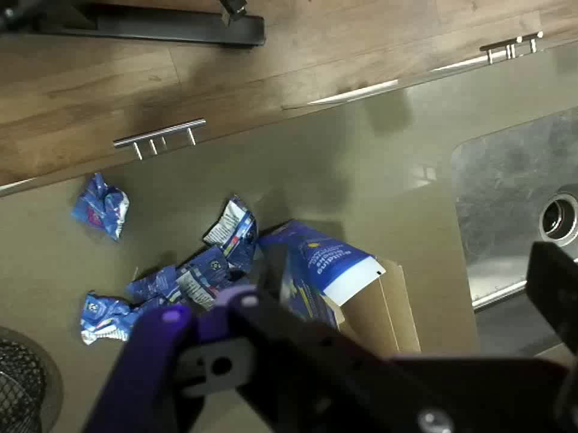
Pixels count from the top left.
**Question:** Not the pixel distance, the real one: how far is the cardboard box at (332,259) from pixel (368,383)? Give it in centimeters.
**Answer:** roughly 32.4 cm

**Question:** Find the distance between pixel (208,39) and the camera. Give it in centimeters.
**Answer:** Roughly 138.4 cm from the viewpoint.

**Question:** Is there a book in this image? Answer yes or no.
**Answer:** no

